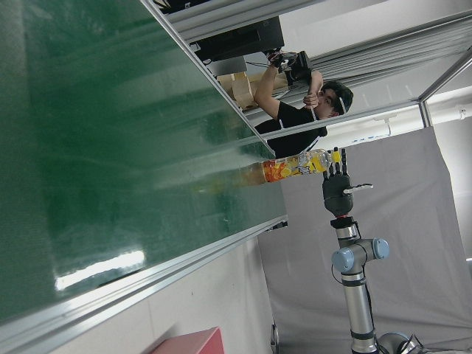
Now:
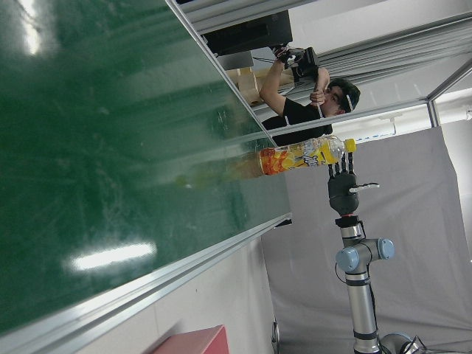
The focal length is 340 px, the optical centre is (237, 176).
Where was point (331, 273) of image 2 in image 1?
[328, 274]
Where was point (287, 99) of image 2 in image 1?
[282, 103]
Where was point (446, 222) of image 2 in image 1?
[441, 221]
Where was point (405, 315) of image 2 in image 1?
[403, 314]
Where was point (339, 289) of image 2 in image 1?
[336, 290]
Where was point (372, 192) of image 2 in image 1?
[366, 193]
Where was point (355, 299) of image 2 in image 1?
[352, 299]
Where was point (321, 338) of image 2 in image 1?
[320, 340]
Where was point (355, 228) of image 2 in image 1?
[350, 228]
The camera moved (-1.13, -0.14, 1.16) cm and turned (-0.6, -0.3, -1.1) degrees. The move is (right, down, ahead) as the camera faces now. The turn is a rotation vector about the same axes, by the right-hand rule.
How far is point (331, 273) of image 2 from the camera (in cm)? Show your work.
Same point in image 1: (328, 274)
Lens distortion: small
With the camera's turn undone = (328, 274) rotated by (0.6, 0.3, 1.1) degrees = (328, 272)
Disparity in x = 328 - 331 = -3 px, too small to triangulate
Estimated depth ≈ 165.5 cm
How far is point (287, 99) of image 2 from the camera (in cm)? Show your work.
Same point in image 1: (282, 103)
Lens distortion: small
With the camera's turn undone = (282, 103) rotated by (0.6, 0.3, 1.1) degrees = (285, 100)
Disparity in x = 285 - 287 = -2 px, too small to triangulate
Estimated depth ≈ 199.3 cm
